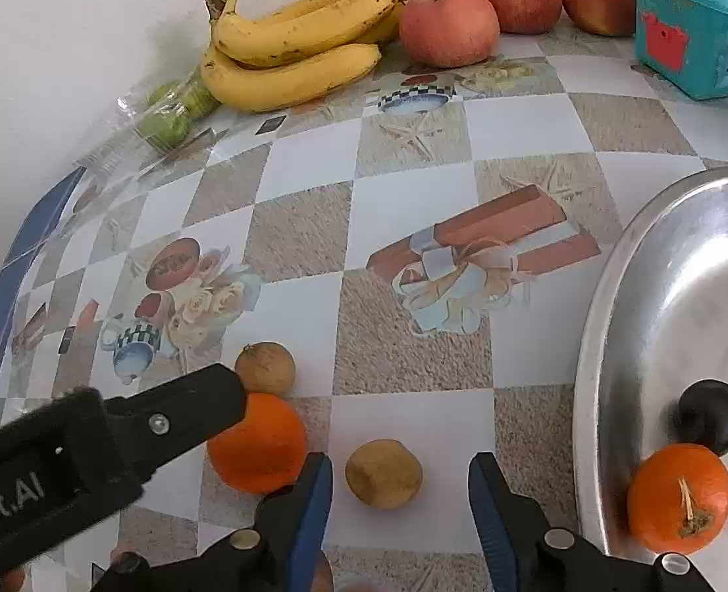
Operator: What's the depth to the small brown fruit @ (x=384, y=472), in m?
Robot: 0.122 m or so.
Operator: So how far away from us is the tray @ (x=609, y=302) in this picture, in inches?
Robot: Maybe 4.4 in.
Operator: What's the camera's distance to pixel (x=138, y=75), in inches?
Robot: Approximately 16.1 in.
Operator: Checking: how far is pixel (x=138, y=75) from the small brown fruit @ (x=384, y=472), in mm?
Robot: I get 546 mm.
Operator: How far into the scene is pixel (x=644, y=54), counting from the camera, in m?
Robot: Somewhere near 0.204 m.
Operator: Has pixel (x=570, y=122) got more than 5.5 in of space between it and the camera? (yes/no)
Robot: Yes
